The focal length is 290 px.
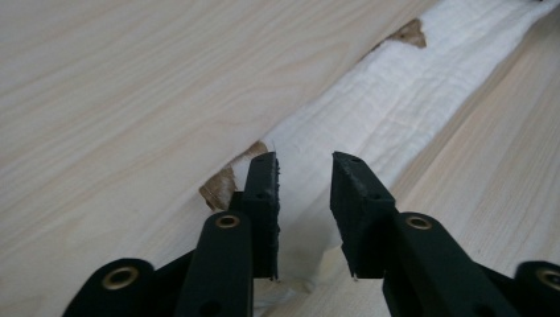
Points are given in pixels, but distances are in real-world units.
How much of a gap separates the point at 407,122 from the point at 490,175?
0.057 m

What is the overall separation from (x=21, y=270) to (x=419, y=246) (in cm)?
17.4

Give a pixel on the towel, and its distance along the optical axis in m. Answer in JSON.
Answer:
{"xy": [398, 107], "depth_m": 0.180}

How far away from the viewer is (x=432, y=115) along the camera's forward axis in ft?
0.587

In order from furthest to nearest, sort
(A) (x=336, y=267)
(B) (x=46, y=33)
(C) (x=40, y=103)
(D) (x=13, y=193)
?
1. (B) (x=46, y=33)
2. (C) (x=40, y=103)
3. (D) (x=13, y=193)
4. (A) (x=336, y=267)

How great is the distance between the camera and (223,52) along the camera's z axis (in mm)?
214

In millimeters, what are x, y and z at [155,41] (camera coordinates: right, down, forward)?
(-95, -89, 218)

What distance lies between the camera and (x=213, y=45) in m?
0.217

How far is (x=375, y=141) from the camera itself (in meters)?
0.168

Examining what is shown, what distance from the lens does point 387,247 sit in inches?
3.01

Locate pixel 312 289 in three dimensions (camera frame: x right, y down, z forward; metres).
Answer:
(0.015, 0.062, 0.134)

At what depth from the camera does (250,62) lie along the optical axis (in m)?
0.209

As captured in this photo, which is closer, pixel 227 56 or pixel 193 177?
pixel 193 177

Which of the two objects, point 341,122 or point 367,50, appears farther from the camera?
point 367,50

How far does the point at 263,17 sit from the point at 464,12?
0.155m

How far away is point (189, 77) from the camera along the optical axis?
0.657 feet

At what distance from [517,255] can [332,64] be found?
159mm

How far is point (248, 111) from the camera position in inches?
7.34
